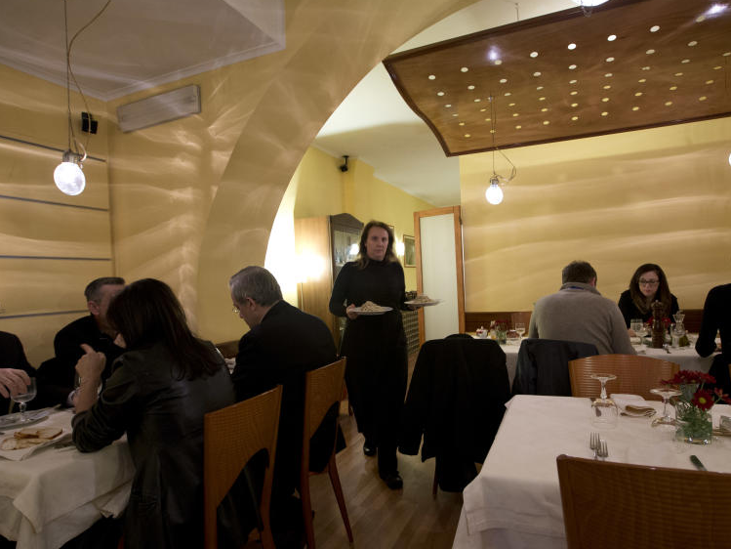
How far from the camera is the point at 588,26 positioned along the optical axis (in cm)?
291

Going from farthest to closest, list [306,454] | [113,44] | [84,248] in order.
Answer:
[84,248], [113,44], [306,454]

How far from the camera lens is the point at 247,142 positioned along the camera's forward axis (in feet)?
10.5

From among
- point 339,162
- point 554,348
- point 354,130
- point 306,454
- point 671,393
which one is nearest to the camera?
point 671,393

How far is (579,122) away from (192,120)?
373cm

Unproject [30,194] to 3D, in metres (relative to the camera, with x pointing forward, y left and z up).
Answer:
(3.24, 2.30, 0.55)

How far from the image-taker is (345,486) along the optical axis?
2962mm

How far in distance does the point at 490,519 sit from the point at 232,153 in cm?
278

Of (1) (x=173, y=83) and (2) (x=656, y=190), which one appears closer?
(1) (x=173, y=83)

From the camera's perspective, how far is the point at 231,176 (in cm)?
328

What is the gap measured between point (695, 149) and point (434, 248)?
127 inches

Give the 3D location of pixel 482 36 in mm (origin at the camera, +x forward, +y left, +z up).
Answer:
(2999, -785, 1584)

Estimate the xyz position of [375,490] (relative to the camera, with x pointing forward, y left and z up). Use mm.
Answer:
(2881, -66, -1398)

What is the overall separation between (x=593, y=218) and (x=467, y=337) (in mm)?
3583

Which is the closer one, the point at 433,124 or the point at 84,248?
the point at 84,248

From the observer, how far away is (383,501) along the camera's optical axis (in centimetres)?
273

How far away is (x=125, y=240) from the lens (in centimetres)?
366

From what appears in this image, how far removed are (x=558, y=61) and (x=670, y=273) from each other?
304 cm

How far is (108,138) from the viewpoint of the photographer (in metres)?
3.68

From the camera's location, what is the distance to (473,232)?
5.91 metres

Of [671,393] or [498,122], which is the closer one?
[671,393]

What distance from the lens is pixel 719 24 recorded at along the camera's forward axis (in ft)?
9.52

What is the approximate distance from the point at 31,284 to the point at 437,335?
477 cm
